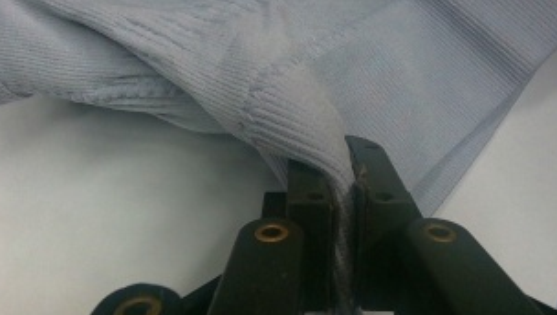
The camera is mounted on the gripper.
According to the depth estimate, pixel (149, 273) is 0.13 m from the camera.
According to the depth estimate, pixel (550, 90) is 0.15 m from the camera.
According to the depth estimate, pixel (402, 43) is 0.16 m from the camera.
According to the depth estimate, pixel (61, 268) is 0.13 m from the camera.
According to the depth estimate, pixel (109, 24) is 0.11 m from the camera.
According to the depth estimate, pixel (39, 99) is 0.16 m from the camera.
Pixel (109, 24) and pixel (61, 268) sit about 0.08 m from each other.
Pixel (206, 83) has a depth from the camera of 0.10 m.
